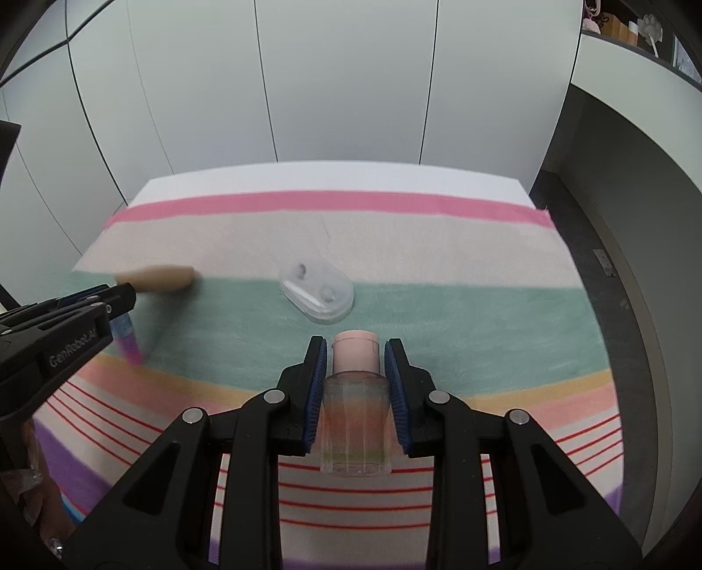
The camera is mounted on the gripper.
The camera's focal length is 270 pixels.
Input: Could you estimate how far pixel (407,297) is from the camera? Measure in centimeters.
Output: 19.0
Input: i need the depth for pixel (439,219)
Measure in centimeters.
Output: 24.1
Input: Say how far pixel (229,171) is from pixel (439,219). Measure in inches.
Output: 10.2
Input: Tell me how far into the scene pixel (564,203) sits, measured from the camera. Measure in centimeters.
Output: 102.6
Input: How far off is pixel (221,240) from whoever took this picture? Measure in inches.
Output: 8.9
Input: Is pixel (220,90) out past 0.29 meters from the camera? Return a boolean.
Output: True
